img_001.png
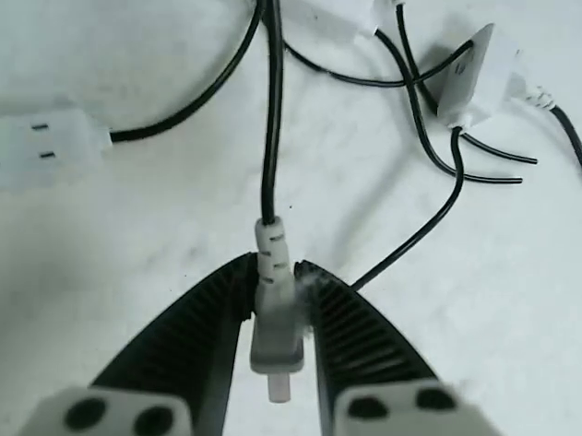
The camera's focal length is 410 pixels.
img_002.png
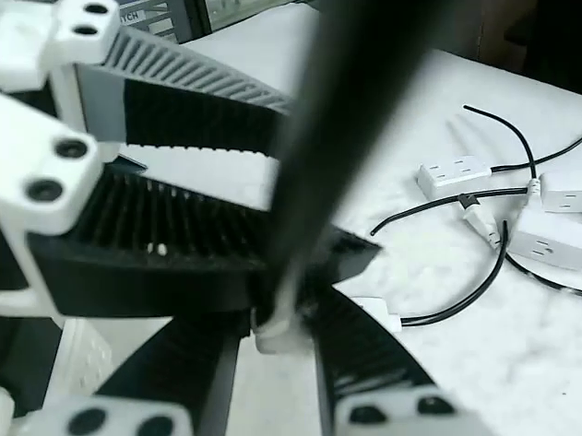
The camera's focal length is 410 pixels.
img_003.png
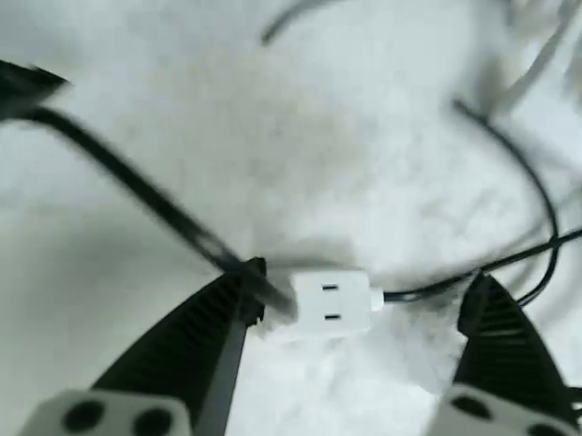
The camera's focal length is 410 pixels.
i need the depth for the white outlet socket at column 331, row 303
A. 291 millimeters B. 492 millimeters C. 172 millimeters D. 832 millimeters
C.
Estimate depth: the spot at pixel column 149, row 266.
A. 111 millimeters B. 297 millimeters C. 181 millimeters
C.
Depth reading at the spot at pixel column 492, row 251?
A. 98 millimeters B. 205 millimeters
B.
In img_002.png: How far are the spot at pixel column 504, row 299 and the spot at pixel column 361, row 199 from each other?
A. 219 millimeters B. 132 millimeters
B.
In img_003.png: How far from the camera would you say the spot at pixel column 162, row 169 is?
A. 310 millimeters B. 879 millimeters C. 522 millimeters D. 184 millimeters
D.
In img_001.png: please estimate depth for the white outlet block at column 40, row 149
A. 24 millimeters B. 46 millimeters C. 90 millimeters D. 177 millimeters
D.
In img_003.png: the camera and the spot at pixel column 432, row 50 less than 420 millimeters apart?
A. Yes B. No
A.
